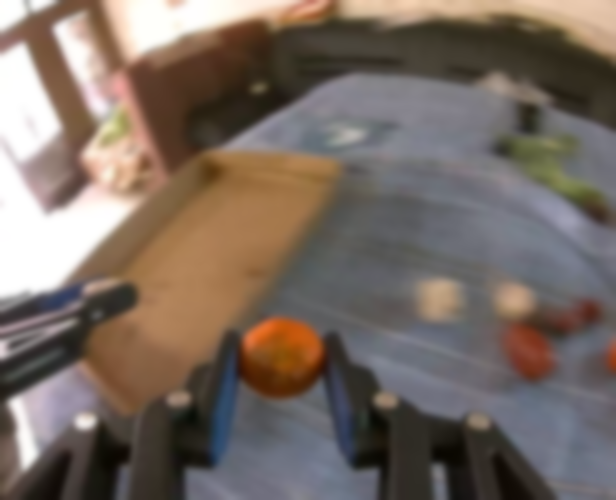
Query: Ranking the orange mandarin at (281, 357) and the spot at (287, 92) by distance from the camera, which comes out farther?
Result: The spot at (287, 92).
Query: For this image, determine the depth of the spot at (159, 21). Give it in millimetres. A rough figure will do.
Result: 1959 millimeters.
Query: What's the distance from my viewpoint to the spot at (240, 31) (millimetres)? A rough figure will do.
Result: 1405 millimeters.
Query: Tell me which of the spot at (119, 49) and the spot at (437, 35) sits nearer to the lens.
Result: The spot at (437, 35).
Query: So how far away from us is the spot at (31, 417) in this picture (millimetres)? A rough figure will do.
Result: 173 millimeters.
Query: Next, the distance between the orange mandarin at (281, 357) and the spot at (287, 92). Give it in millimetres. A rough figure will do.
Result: 1669 millimeters.
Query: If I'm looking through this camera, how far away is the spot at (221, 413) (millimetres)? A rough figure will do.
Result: 75 millimeters.
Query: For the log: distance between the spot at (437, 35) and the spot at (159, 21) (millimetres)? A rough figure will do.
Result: 2328 millimeters.
